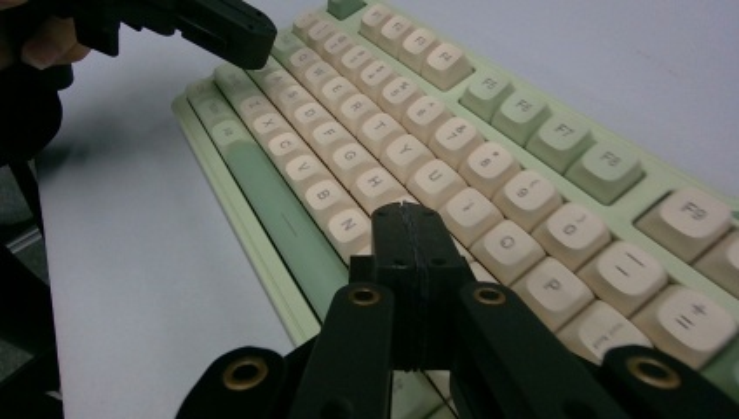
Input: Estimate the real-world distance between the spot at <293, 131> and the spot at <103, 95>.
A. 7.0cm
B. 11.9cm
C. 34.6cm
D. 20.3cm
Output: D.
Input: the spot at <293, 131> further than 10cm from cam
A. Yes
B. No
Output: A.
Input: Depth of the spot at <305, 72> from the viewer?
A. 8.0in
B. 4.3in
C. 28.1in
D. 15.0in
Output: A.
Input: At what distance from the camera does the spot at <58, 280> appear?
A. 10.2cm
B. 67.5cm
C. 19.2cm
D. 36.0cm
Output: C.
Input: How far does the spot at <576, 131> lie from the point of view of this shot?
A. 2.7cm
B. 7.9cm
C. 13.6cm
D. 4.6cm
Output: C.
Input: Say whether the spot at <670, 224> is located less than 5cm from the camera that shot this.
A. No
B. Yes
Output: A.
